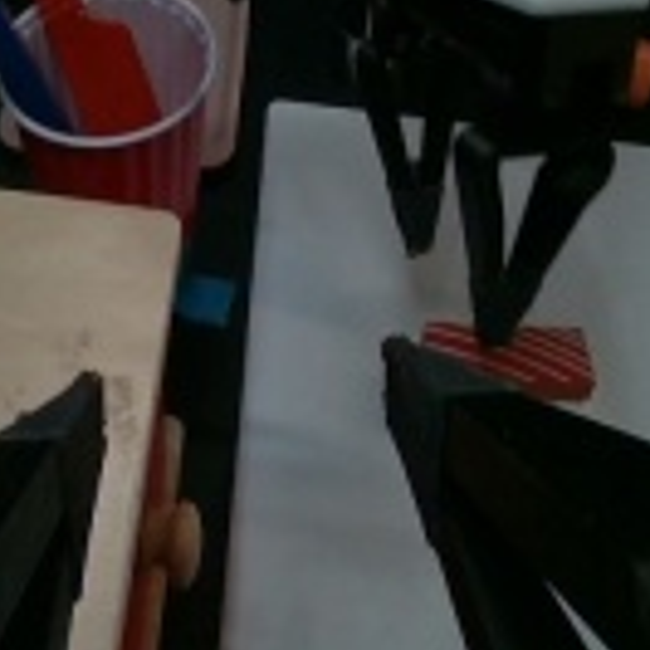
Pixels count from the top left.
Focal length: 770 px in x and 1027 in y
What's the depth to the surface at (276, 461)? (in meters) Roughly 0.360 meters from the viewpoint.
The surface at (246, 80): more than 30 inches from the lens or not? No.
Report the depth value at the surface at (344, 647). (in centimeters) It's 31.9 centimeters away.
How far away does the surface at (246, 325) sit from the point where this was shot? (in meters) I'd estimate 0.404 meters.
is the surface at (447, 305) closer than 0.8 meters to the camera Yes.
